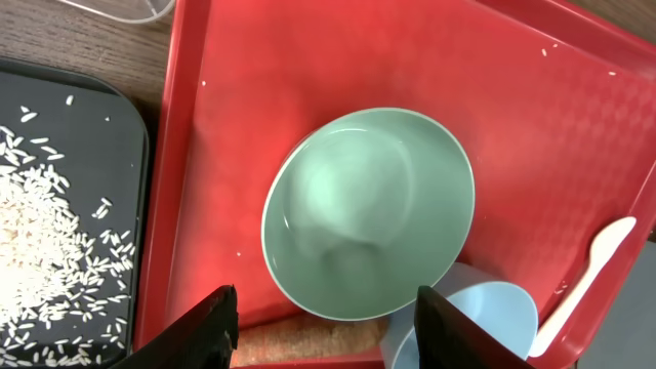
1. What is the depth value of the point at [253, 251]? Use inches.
8.2 inches.
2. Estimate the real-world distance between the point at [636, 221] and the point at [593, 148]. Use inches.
3.4 inches.
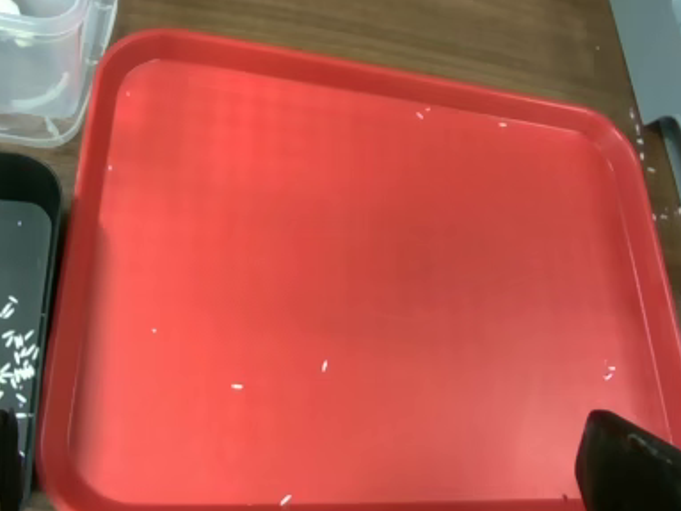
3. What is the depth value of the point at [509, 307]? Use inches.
15.5 inches.
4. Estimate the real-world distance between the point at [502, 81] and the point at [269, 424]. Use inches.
12.7 inches.
